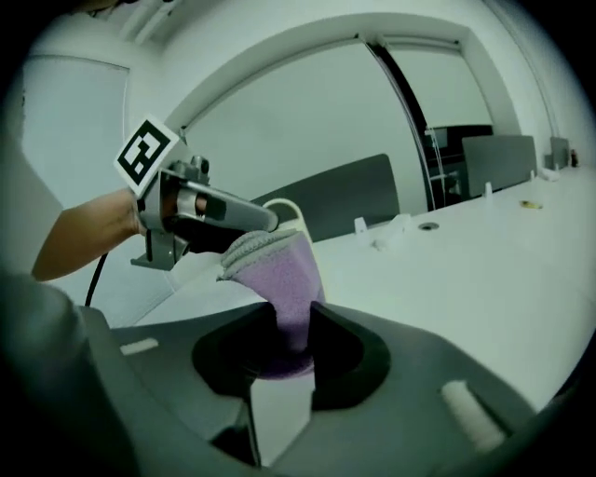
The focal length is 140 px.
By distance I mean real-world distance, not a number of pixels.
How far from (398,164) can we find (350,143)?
25.4cm

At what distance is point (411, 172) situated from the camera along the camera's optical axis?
0.55 metres

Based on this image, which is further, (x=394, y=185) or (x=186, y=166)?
(x=394, y=185)

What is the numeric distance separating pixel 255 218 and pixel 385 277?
27.9cm

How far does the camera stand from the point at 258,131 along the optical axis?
649 millimetres

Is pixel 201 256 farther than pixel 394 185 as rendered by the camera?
Yes

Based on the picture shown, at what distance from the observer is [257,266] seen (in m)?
0.08

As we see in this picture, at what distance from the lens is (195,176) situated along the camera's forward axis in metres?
0.13

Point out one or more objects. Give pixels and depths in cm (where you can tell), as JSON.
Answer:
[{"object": "purple cloth", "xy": [285, 271], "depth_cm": 8.3}, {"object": "container", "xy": [285, 207]}]

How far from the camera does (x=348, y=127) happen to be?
0.55 meters

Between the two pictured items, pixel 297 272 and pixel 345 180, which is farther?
pixel 345 180

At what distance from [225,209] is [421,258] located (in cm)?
38.0

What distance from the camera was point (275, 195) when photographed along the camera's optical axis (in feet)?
1.78

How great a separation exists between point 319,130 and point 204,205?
2.313ft

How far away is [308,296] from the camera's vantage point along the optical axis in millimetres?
82

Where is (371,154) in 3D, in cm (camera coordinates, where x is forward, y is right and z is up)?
(57.1, 36.1, 38.8)

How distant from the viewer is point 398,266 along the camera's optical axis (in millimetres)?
267

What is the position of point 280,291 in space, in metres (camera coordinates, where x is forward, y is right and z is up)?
(0.084, -0.009, -0.035)
